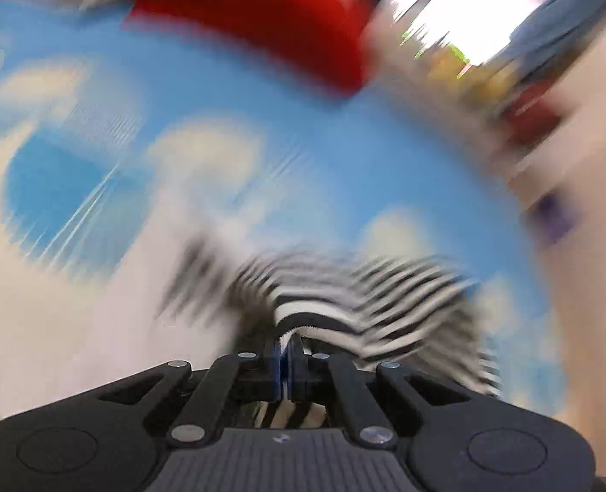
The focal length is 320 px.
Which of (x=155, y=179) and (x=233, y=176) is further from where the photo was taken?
(x=233, y=176)

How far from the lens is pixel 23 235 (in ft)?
0.69

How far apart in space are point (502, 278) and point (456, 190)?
241 mm

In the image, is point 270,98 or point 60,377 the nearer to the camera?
point 60,377

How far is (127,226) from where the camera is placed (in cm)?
27.5

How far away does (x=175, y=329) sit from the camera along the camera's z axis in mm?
252

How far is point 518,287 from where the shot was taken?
655mm

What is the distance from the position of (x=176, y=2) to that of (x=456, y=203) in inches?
30.31

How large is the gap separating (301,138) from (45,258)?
405mm

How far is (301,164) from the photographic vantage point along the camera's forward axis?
46.0 centimetres

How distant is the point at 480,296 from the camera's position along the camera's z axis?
529 millimetres

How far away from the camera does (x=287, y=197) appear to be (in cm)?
40.9

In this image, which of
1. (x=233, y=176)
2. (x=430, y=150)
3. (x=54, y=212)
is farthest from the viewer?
(x=430, y=150)

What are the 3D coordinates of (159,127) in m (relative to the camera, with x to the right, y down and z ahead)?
(-0.182, -0.155, 0.362)

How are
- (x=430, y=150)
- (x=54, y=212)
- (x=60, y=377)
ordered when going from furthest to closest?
(x=430, y=150)
(x=54, y=212)
(x=60, y=377)

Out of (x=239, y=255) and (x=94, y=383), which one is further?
(x=239, y=255)

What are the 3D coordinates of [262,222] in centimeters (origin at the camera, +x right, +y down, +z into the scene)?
(-4.6, -2.8, 36.6)

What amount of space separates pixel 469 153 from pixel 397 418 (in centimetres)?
114.9

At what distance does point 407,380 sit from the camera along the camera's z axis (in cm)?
8.5

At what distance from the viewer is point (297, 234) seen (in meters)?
0.38

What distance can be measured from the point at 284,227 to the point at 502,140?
1.30m

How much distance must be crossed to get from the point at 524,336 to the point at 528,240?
1.594 ft

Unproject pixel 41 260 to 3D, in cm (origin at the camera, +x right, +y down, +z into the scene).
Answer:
(-22.8, 1.0, 21.1)
